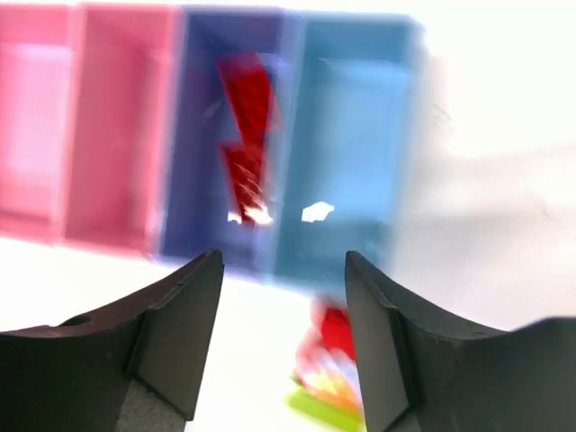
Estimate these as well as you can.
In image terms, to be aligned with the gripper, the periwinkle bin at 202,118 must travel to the right.
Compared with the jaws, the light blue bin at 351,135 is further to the right in the image.
